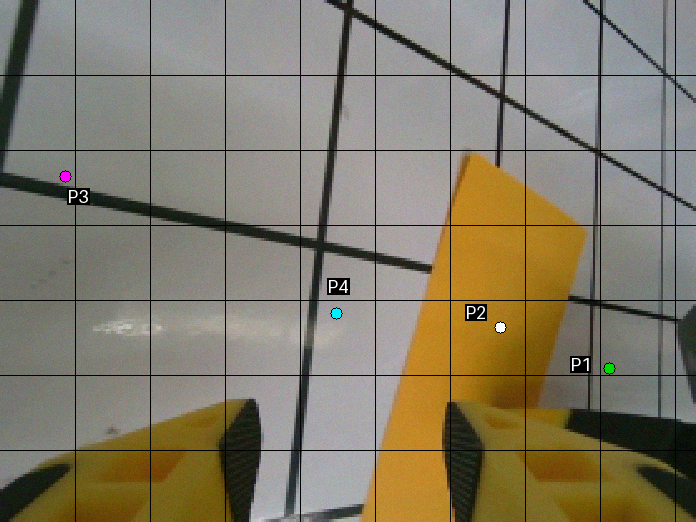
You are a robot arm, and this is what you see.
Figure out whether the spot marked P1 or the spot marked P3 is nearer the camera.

Closer: the spot marked P3

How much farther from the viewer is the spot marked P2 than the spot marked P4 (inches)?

Roughly 2.1 inches.

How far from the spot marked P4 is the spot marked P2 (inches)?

~3.9 inches

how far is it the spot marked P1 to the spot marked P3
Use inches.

Around 12.2 inches, point to point.

